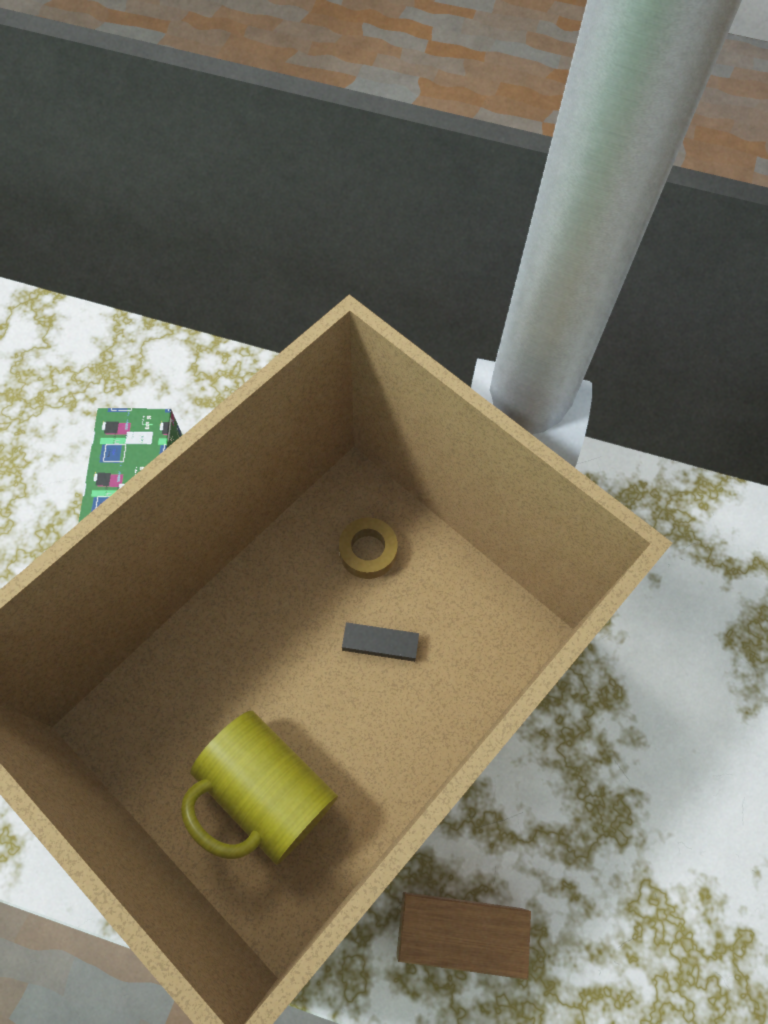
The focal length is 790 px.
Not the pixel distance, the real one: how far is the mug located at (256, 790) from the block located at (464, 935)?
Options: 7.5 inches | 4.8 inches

7.5 inches

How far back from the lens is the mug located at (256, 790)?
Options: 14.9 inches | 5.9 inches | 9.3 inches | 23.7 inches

23.7 inches

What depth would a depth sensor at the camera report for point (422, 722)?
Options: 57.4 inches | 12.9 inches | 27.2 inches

27.2 inches

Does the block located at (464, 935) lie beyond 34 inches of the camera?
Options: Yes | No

No

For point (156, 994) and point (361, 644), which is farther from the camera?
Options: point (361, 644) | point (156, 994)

point (156, 994)

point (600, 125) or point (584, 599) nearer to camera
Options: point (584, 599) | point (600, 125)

point (600, 125)

